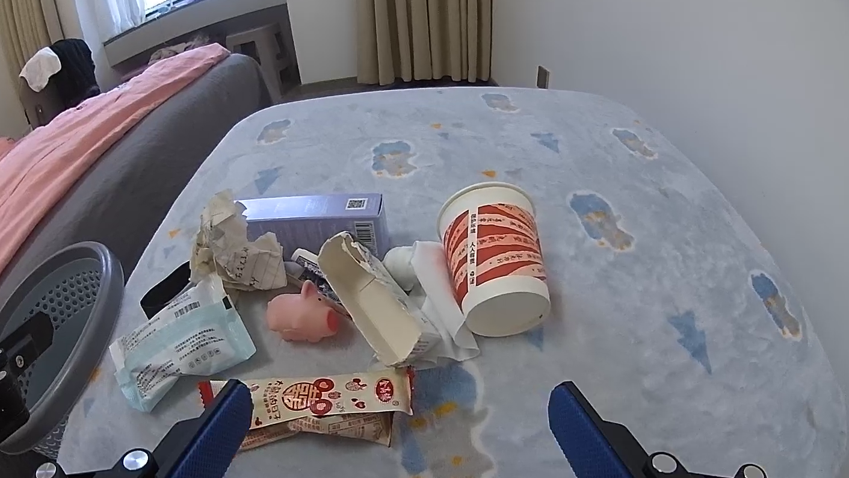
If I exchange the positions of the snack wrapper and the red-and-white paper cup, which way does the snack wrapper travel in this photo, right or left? right
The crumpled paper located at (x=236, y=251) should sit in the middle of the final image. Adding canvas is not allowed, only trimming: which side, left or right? right
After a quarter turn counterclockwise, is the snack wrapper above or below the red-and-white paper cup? below
